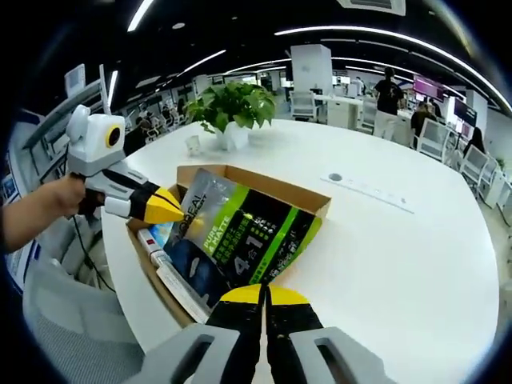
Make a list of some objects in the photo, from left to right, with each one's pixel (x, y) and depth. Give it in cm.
white cup: [193, 142]; 68.8 cm
television screen: [216, 80]; 477.0 cm
green potted plant: [229, 111]; 54.2 cm
television screen: [289, 75]; 435.0 cm
gray mesh chair: [303, 106]; 272.7 cm
cardboard box: [314, 203]; 32.9 cm
gray mesh chair: [370, 106]; 201.9 cm

